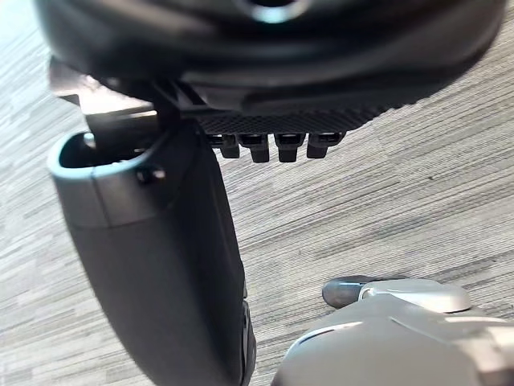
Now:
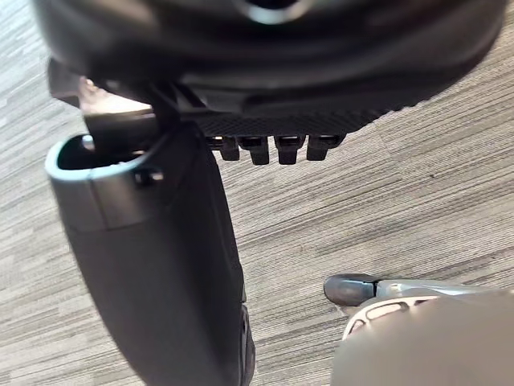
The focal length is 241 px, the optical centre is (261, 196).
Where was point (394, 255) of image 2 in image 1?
[392, 258]
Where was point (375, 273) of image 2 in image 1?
[372, 275]
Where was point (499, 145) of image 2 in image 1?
[502, 145]
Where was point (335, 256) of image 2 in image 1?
[332, 259]
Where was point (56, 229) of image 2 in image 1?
hidden
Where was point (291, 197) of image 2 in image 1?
[290, 201]
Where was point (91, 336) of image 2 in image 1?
[105, 336]
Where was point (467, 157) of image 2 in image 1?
[467, 158]
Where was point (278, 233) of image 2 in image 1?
[277, 237]
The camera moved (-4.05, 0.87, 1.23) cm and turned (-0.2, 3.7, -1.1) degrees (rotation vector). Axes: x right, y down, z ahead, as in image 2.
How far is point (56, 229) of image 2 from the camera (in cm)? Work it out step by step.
Match in image 1: hidden, so can't triangulate
Depth: about 82.1 cm
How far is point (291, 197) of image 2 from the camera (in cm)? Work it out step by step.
Match in image 1: (290, 201)
Lens distortion: small
Without the rotation = (290, 201) rotated by (0.2, -3.7, 1.1) degrees = (274, 201)
Shift in x = 274 - 291 = -17 px
Pixels from centre = 274 - 261 = 13 px
Depth = (focal length * move right - pixels from centre * move ahead) / shift = (241 * (-4.05) - 13 * 1.23) / (-17) = (-976.05 - 15.99) / (-17) = -992.04 / (-17) = 58.4 cm
